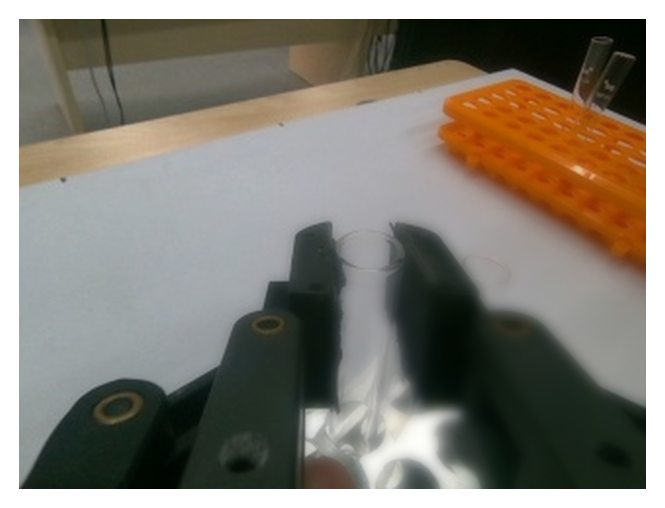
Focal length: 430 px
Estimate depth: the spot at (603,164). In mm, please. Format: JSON {"estimate_mm": 330}
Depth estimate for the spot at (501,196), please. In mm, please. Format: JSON {"estimate_mm": 372}
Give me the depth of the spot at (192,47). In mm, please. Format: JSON {"estimate_mm": 1446}
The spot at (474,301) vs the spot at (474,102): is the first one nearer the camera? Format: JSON {"estimate": true}
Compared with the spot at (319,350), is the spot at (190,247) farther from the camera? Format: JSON {"estimate": true}
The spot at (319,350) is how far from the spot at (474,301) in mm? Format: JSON {"estimate_mm": 31}
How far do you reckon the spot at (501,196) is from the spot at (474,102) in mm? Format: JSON {"estimate_mm": 95}
